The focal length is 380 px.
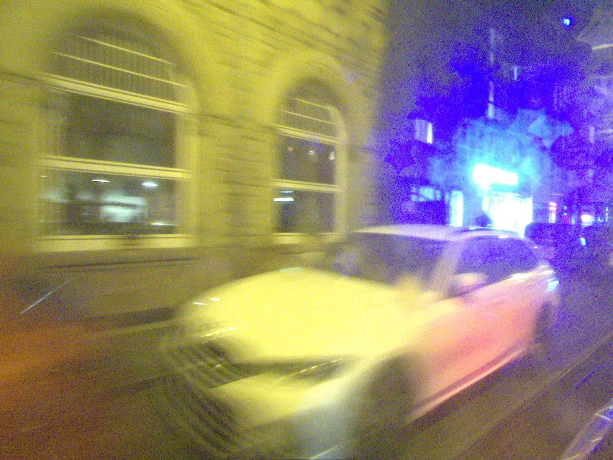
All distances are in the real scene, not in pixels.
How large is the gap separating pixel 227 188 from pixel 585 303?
273 inches

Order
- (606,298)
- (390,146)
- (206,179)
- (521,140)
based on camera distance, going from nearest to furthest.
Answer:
(206,179) < (606,298) < (390,146) < (521,140)

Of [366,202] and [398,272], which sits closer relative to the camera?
[398,272]

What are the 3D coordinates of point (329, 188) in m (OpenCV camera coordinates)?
(0.45, -0.81, 7.64)

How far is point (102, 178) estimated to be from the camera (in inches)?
195

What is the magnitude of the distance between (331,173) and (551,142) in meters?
26.2

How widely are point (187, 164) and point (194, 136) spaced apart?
42 centimetres

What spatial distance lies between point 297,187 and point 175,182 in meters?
2.27

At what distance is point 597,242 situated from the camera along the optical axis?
36.0 ft

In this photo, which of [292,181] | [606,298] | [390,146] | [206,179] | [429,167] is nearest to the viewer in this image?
[206,179]

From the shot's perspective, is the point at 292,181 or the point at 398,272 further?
the point at 292,181

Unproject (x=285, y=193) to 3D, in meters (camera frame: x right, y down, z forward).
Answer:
(-0.56, -0.92, 10.02)

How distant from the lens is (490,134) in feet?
68.4

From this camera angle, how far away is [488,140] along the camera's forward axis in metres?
20.6

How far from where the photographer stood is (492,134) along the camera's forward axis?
21345mm

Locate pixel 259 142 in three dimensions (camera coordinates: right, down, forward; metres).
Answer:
(-0.76, -1.37, 6.14)

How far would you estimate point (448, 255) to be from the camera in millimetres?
3203

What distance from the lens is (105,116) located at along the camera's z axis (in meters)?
4.86

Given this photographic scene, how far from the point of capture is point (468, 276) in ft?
14.7

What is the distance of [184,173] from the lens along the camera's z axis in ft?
18.6

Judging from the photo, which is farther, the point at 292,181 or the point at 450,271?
the point at 292,181

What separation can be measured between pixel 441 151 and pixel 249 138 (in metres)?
15.5

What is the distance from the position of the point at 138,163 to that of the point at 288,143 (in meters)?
5.27
